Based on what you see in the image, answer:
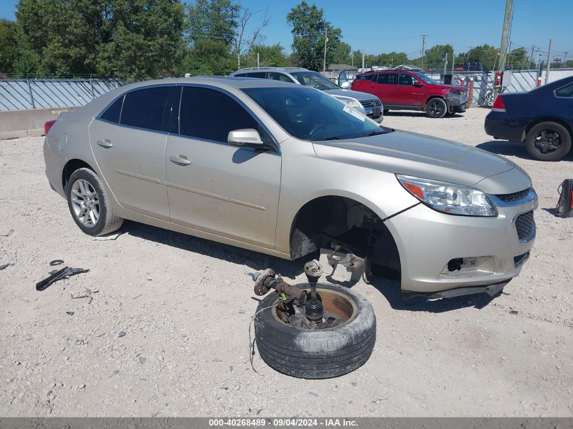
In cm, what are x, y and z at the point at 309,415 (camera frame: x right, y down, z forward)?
(13, 112, 266)

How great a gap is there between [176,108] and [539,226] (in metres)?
4.18

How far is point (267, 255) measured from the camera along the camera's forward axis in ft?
15.8

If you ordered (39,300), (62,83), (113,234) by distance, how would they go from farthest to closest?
(62,83) → (113,234) → (39,300)

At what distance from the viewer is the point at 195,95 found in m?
4.45

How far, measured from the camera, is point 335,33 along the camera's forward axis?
7119 centimetres

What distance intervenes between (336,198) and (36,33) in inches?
1376

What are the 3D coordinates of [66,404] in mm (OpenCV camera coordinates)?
(-1280, 1108, 2779)

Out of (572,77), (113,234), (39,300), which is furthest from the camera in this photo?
(572,77)

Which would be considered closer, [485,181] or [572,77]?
[485,181]

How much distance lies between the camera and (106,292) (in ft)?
13.5

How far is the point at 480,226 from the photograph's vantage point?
3221mm

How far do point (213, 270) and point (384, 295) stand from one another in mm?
1596

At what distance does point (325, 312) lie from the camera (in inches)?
135

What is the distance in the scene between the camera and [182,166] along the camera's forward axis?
14.0 ft

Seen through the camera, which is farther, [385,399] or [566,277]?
[566,277]

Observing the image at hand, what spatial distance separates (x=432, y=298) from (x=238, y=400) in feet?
5.24

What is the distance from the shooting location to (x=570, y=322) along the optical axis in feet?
11.6

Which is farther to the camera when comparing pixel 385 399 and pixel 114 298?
pixel 114 298

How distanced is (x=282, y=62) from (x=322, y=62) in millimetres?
11929

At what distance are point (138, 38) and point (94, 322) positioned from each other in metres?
31.7

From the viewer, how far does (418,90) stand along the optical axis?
59.0ft

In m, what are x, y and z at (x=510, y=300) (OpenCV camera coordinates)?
(1.82, 0.70, 3.89)
